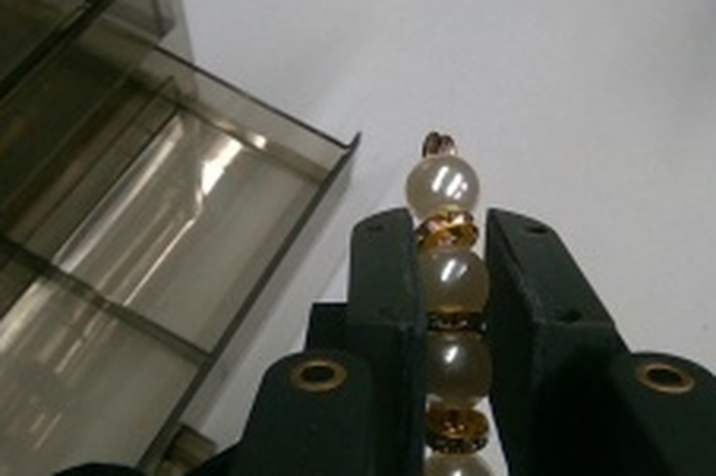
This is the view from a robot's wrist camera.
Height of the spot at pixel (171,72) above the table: 2.4 centimetres.
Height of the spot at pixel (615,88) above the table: 0.0 centimetres.
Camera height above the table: 20.0 centimetres.
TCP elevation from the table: 10.0 centimetres.
